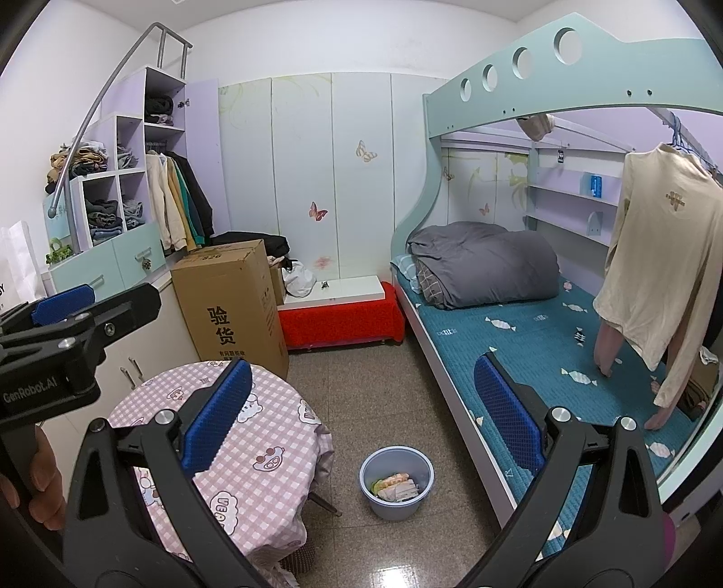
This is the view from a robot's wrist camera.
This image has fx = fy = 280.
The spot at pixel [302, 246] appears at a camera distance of 1.89 meters.
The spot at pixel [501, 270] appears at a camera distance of 1.33 meters.
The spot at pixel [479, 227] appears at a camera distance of 1.80 meters.
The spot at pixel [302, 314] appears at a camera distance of 1.67 meters.
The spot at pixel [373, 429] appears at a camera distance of 1.22 meters.
